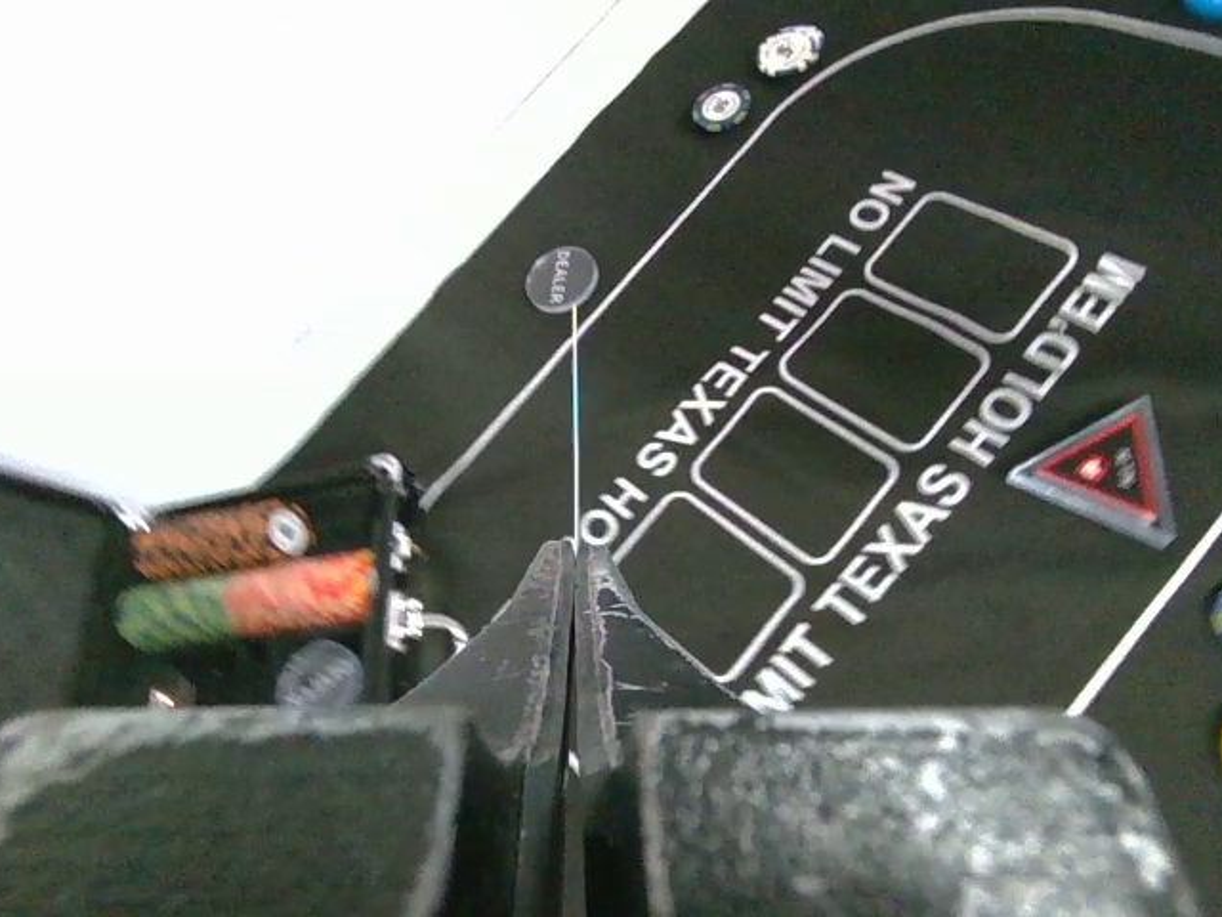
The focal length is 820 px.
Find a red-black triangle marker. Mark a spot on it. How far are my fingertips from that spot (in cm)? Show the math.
Where the fingertips would meet: at (574, 558), depth ≈ 14.9 cm
Red-black triangle marker: at (1096, 472), depth ≈ 38.5 cm
Ahead = object depth − fingertip depth = 38.5 − 14.9 = 23.6 cm
Right of the fingertips ≈ 24.3 cm
Down from the fingertips ≈ -1.2 cm
Distance = √(ahead² + right² + down²) = √(23.6² + 24.3² + (-1.2)²) = 33.9 cm
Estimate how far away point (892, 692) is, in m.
0.39
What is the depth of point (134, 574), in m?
0.54
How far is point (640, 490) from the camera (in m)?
0.48
